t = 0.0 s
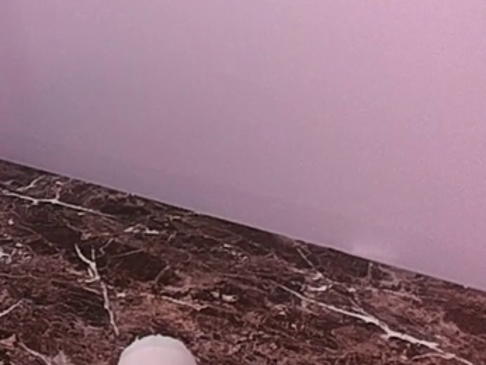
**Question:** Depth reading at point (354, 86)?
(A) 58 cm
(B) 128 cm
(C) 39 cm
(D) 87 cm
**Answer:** (A)

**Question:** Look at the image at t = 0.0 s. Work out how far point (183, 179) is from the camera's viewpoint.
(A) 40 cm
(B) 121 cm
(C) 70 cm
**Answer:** (C)

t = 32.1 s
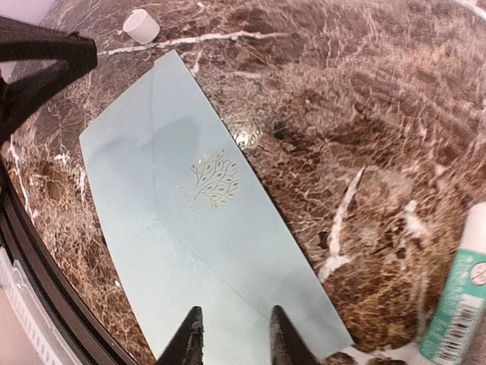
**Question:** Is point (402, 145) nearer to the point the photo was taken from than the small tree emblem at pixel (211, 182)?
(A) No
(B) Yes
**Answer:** (B)

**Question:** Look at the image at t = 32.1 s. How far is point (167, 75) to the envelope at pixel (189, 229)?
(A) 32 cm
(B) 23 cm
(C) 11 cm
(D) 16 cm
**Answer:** (C)

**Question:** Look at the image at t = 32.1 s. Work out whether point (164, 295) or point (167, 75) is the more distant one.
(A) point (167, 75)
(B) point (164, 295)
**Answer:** (A)

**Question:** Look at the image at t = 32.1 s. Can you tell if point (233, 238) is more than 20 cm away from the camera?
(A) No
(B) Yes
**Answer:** (A)

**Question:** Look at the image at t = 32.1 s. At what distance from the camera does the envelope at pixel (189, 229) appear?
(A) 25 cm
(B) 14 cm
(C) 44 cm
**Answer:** (B)

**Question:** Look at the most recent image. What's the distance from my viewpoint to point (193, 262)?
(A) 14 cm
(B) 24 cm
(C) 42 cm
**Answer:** (A)

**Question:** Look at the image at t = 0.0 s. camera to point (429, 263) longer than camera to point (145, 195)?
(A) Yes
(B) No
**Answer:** (B)

